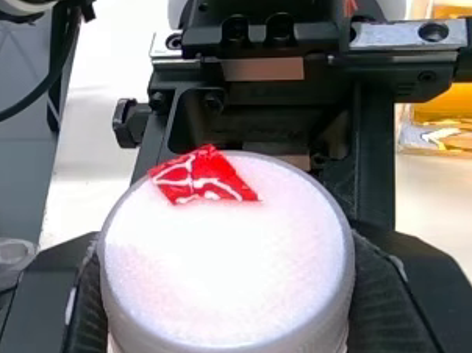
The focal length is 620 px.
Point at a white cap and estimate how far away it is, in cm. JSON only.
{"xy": [228, 292], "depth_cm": 8.1}
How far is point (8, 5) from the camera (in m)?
0.266
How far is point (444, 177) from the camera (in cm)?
34.6
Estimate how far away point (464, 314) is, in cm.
6.8
